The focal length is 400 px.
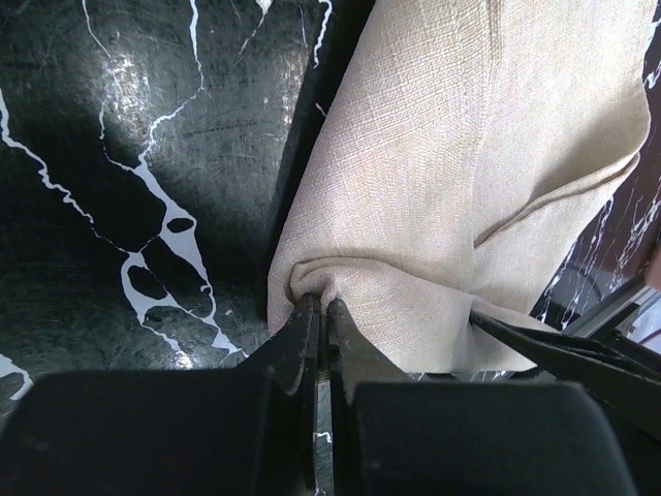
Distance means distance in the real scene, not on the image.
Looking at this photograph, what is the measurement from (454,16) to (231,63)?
76mm

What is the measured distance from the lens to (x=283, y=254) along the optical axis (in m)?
0.140

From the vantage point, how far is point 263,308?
0.149 m

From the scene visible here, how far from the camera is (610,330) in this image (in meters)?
0.485

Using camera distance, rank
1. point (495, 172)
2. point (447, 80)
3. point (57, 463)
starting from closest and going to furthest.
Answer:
1. point (57, 463)
2. point (447, 80)
3. point (495, 172)

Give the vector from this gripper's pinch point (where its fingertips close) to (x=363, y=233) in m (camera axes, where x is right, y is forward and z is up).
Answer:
(0.014, 0.005, 0.026)

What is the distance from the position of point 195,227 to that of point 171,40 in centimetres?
5.0

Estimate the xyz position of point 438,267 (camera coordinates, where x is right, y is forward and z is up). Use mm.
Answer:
(52, 198, -8)

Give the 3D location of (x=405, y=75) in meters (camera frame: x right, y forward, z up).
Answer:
(0.024, 0.133, 0.059)

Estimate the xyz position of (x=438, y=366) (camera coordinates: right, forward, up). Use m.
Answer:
(0.053, 0.201, -0.057)

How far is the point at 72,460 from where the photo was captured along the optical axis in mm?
29

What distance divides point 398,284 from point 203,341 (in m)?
0.081

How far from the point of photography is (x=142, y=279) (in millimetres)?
116

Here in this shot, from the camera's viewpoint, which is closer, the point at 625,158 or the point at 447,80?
the point at 447,80

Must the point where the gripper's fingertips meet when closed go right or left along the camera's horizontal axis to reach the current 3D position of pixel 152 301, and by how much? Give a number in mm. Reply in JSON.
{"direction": "left", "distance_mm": 52}

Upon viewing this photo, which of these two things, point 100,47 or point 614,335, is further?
point 614,335

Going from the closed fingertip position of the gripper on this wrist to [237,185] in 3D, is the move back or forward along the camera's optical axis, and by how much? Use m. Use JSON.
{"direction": "back", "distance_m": 0.027}

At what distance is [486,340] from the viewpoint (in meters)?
0.237

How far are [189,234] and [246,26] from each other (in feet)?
0.194

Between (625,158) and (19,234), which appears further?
(625,158)

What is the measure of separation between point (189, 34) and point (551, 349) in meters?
0.190

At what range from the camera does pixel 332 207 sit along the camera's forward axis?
0.138 m

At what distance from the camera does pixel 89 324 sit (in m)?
0.112

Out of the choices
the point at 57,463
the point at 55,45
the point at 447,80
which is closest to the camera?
the point at 57,463

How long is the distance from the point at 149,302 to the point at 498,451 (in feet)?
0.365

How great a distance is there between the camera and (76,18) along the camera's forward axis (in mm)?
84

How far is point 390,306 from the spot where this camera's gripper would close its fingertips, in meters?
0.032
